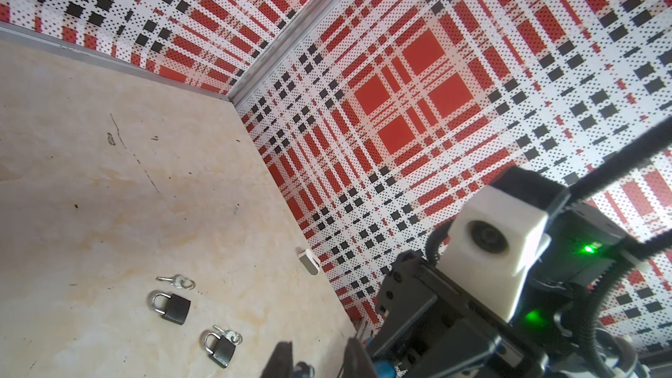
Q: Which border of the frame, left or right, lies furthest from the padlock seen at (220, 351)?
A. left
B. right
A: B. right
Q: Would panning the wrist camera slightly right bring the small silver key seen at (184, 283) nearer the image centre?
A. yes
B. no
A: B. no
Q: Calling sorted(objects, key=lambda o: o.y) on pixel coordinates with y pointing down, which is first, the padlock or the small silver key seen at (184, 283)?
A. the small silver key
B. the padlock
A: A. the small silver key
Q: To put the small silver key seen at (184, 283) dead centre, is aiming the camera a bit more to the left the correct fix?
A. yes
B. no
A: A. yes
